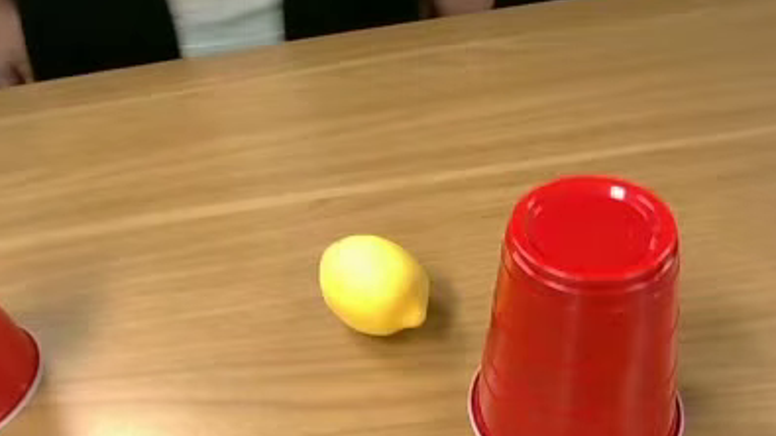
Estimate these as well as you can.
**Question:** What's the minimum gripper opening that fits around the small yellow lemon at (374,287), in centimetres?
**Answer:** Approx. 5.9 centimetres.

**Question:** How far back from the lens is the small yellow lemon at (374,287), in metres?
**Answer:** Approx. 0.387 metres.

